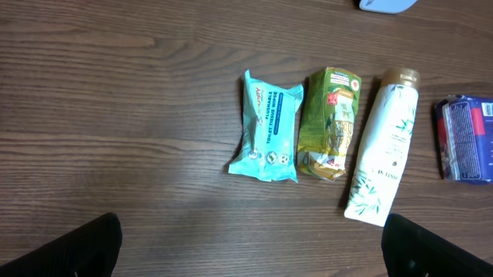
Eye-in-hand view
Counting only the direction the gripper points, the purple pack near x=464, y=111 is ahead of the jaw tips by 264 millimetres.
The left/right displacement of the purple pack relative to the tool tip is 310 millimetres right.
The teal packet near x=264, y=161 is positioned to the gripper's right.
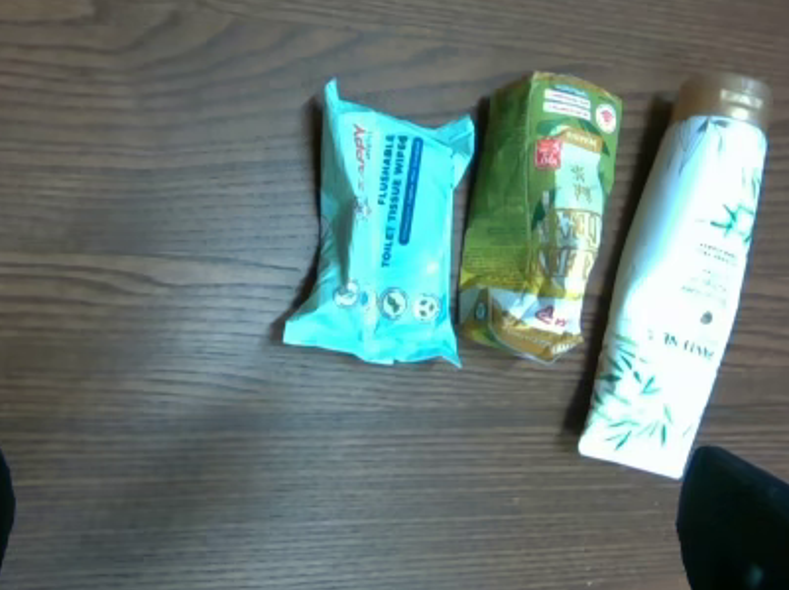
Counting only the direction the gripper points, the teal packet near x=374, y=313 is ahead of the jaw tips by 173 millimetres.
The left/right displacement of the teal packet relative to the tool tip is 18 millimetres right.
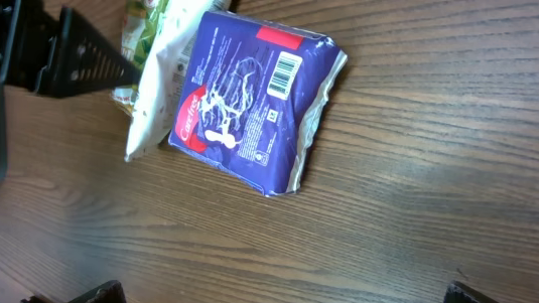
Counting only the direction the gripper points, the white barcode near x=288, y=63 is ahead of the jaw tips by 183 millimetres.
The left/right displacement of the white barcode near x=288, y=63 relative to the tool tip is 4 millimetres right.
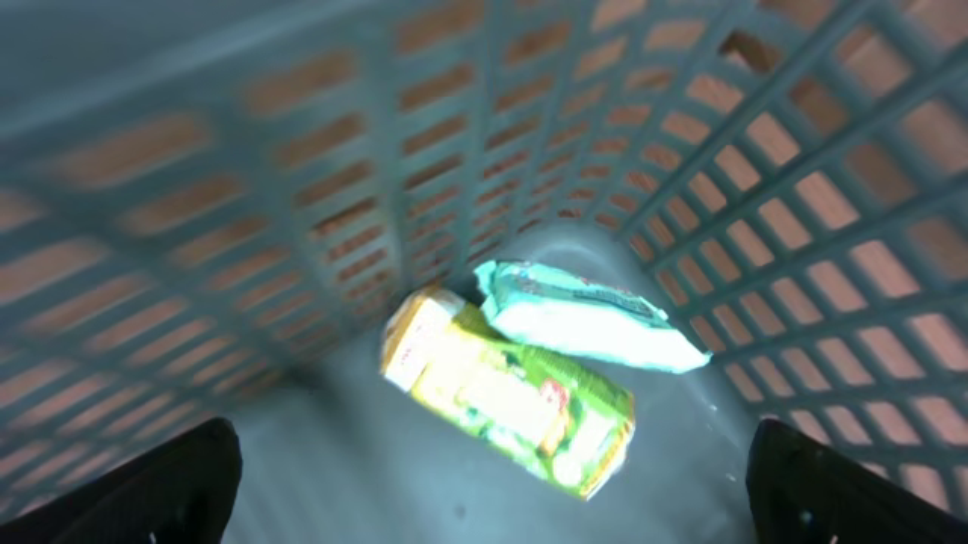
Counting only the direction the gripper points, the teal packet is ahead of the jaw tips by 149 millimetres.
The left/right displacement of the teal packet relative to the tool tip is 39 millimetres right.
